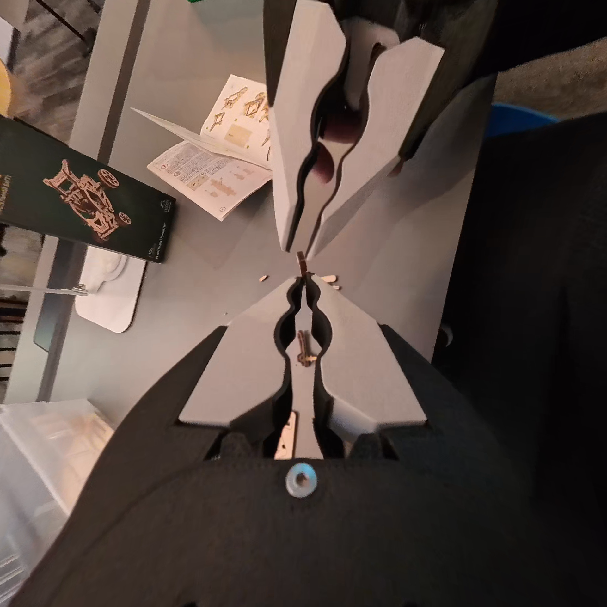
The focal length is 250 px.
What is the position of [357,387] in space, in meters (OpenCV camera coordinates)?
(0.015, 0.024, 0.072)

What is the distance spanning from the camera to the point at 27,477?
0.366m

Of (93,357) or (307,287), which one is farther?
(93,357)

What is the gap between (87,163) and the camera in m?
0.279

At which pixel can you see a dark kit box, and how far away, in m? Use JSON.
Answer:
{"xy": [82, 193], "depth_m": 0.280}

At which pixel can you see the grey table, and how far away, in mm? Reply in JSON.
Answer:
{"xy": [184, 295], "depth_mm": 336}

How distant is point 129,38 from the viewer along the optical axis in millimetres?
480

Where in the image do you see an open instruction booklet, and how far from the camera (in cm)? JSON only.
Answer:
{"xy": [210, 164], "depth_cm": 30.9}

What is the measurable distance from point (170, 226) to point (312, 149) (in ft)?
1.022

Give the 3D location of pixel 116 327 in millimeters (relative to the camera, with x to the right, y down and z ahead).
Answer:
(-283, 37, 386)

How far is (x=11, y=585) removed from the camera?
312 millimetres

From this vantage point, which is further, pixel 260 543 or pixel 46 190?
pixel 46 190

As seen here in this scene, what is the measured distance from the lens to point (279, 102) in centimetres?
11.4

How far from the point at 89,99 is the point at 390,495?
0.803 meters

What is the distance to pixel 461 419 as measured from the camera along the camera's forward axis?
6.4 cm

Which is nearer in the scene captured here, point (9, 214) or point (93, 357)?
point (9, 214)

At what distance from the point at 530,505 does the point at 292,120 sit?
27.2 cm

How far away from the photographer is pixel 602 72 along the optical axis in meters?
0.709

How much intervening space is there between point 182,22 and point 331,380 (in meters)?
0.615

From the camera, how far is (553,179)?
194 mm
